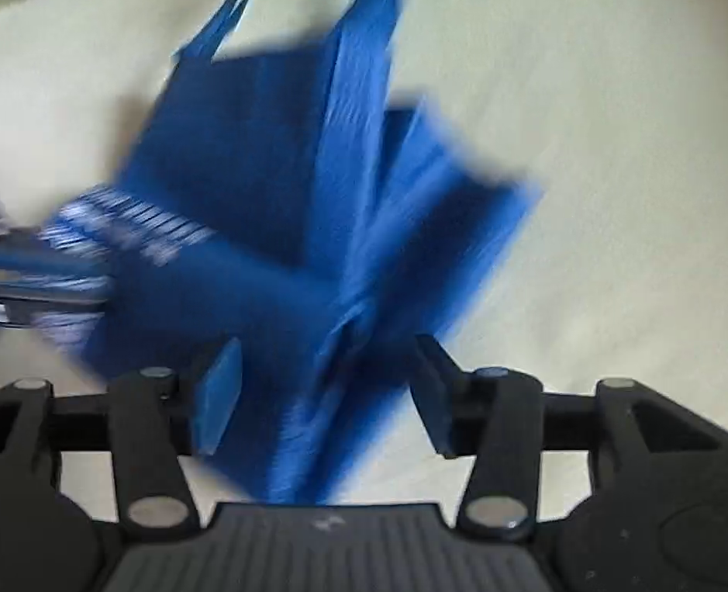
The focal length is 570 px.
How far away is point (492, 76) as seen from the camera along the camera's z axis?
0.224m

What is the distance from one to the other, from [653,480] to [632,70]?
19.9cm

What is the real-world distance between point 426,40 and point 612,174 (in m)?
0.114

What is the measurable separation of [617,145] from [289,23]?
18.7 cm

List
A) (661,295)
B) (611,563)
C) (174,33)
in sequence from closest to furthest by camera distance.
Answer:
(611,563) → (661,295) → (174,33)

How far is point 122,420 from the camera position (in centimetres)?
7.7

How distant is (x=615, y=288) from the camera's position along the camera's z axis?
6.38 inches

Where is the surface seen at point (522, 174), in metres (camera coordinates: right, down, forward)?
(0.056, -0.042, 0.196)

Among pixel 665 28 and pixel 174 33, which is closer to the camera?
pixel 665 28

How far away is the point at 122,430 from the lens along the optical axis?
0.075 m

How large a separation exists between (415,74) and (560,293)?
0.122 m

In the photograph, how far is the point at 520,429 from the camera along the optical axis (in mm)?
79

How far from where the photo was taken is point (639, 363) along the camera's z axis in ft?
0.486

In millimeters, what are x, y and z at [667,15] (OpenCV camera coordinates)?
(144, -124, 220)

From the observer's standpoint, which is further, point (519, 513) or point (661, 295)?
point (661, 295)

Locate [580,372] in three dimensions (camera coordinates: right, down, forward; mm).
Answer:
(61, 23, 155)

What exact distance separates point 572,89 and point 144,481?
21.0 centimetres

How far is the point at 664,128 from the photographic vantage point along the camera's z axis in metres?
0.188

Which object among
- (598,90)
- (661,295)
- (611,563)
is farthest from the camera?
(598,90)

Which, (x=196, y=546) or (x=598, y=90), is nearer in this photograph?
(x=196, y=546)

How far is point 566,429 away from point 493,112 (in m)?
0.158

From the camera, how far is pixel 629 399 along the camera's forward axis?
0.276 ft

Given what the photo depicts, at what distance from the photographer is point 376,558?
56 millimetres
